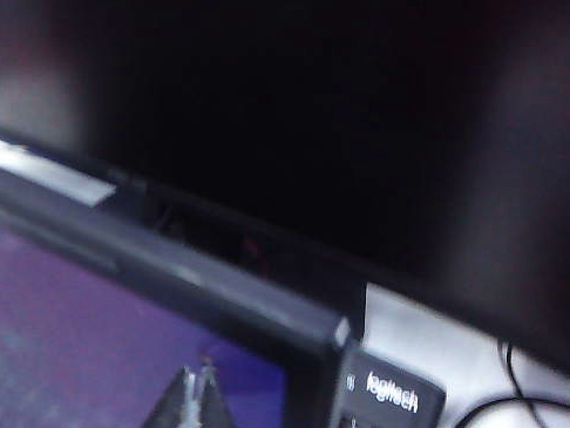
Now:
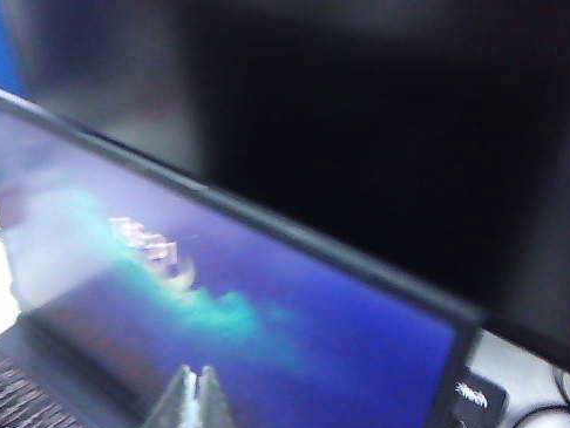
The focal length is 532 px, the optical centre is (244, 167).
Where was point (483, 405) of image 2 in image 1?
[413, 409]
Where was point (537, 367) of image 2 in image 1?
[481, 345]
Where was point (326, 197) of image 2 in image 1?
[184, 141]
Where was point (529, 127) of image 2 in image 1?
out of view
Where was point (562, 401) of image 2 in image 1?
[511, 391]
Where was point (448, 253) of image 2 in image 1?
[351, 208]
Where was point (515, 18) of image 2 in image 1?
out of view
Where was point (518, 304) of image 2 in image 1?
[452, 273]
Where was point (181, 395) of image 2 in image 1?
on the gripper
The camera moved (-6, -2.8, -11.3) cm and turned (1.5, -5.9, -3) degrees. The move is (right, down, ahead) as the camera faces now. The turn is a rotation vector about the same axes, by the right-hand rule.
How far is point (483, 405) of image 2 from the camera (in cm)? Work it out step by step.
Match in image 1: (413, 409)
Lens distortion: small
Without the rotation = (413, 409) rotated by (-1.5, 5.9, 3) degrees = (464, 446)
Parallax in y = 446 − 405 = 41 px
Pixels from centre = 446 − 167 = 279 px
Depth = (focal length × move down − pixels from centre × move ahead) / parallax = (532 × (-2.8) − 279 × (-11.3)) / 41 = (-1489.6 − (-3152.7)) / 41 = 1663.1 / 41 = 40.6 cm
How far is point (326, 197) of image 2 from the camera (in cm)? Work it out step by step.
Match in image 1: (184, 141)
Lens distortion: small
Without the rotation = (184, 141) rotated by (-1.5, 5.9, 3) degrees = (240, 153)
Parallax in x = 240 − 326 = -86 px
Pixels from centre = 240 − 244 = -4 px
Depth = (focal length × move right − pixels from centre × move ahead) / parallax = (532 × (-6) − (-4) × (-11.3)) / (-86) = (-3192 − 45.2) / (-86) = -3237.2 / (-86) = 37.6 cm
